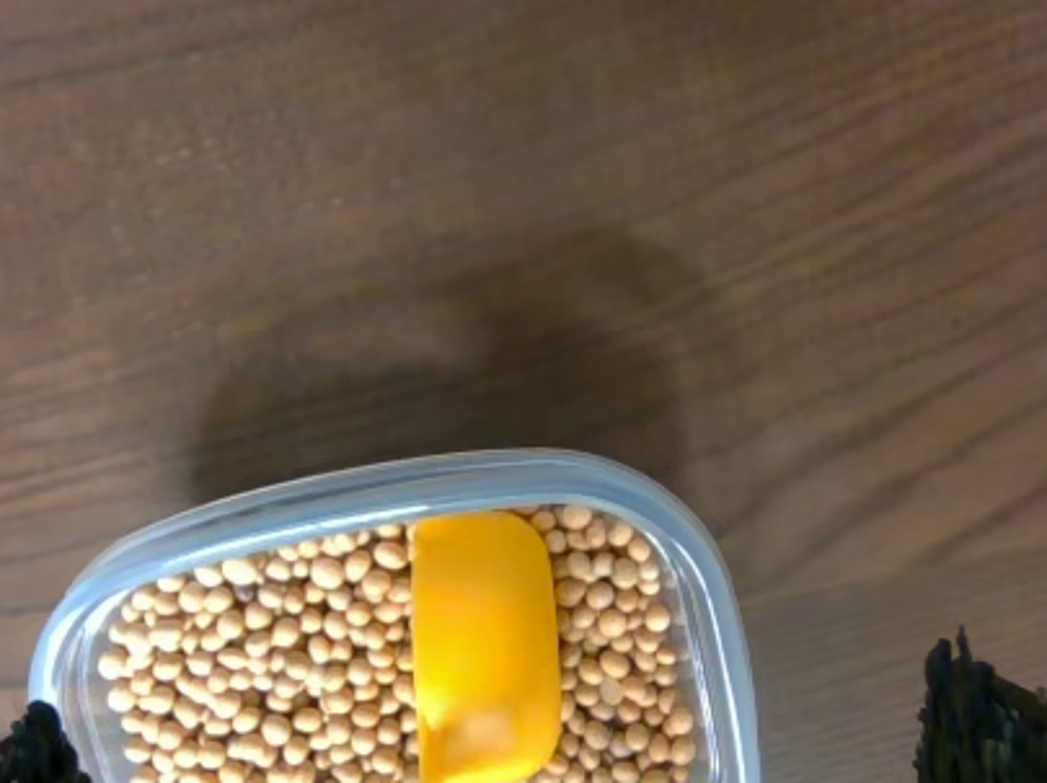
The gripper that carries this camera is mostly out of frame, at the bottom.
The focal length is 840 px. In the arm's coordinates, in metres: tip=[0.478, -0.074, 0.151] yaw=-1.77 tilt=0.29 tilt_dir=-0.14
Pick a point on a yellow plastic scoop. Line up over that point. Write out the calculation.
Yellow plastic scoop: pixel (482, 582)
Where the gripper would land: (479, 561)
Error right in the image ≈ 0.001 m
Error up in the image ≈ -0.005 m
Image right, in the arm's axes = (cos(yaw), sin(yaw)) = (cos(-1.77), sin(-1.77)) = (-0.198, -0.980)
Image up, in the arm's axes = (-sin(yaw), cos(yaw)) = (0.980, -0.198)
Move = error right × image right + error up × image up = 0.001 × (-0.198, -0.980) + (-0.005) × (0.980, -0.198) = (-0.005, 0.000) m
Target = tip + move = (0.478, -0.074) + (-0.005, 0.000) = (0.473, -0.074) m
Distance to move = √((-0.005)² + 0.000²) = 0.005 m
Lined up to begin with (within 0.02 m)? 0.005 < 0.02, so yes
